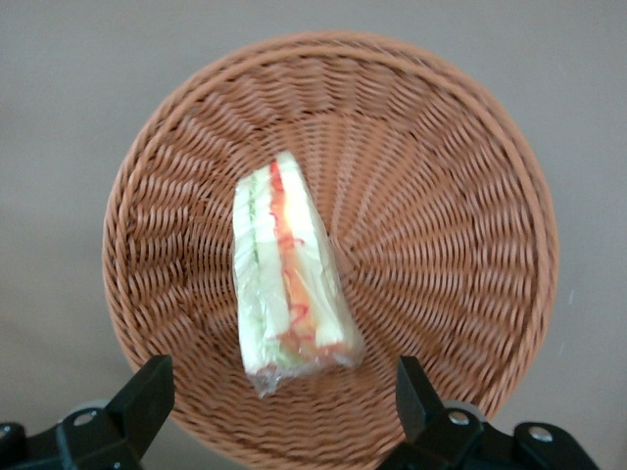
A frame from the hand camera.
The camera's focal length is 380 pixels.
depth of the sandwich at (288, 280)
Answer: Approximately 0.186 m
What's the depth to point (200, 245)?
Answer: Approximately 0.288 m
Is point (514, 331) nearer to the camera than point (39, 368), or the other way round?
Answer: Point (514, 331)
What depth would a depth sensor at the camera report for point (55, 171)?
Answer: Approximately 0.296 m
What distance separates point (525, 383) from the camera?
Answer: Approximately 0.310 m
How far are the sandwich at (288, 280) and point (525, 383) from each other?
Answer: Approximately 0.244 m
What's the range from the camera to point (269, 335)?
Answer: Approximately 0.173 m
